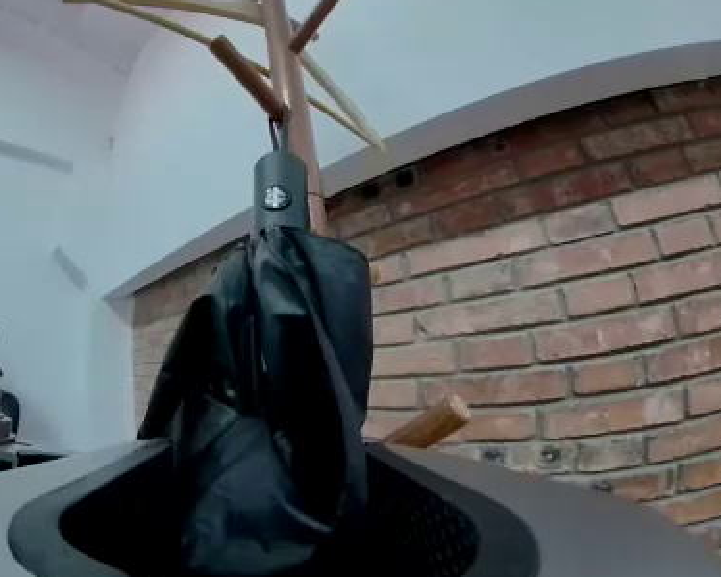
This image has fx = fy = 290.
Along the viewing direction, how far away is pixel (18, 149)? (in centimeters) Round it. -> 67
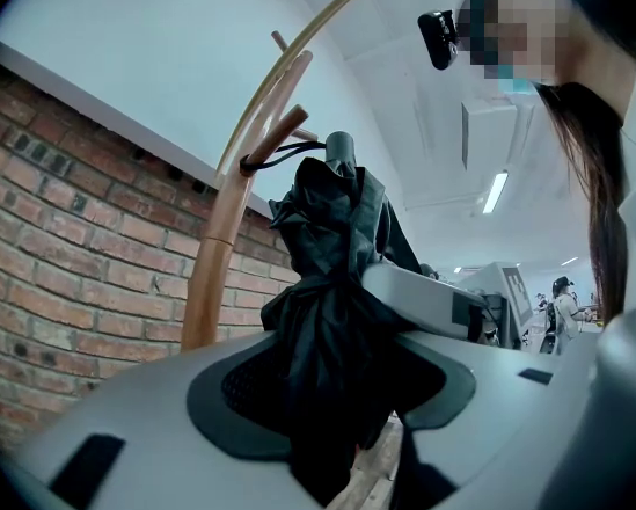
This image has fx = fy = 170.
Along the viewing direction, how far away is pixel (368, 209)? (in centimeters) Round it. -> 11
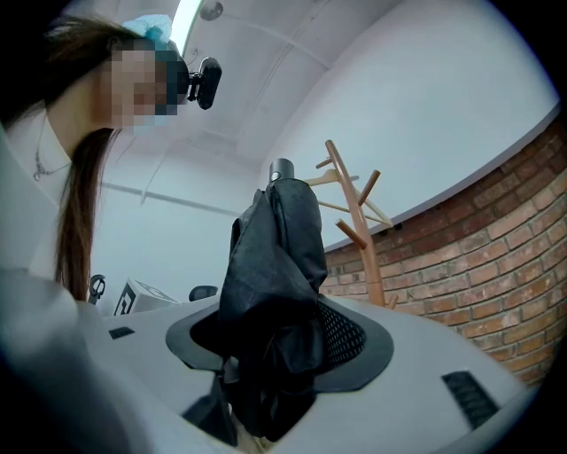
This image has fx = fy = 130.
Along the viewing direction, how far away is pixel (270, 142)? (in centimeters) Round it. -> 173
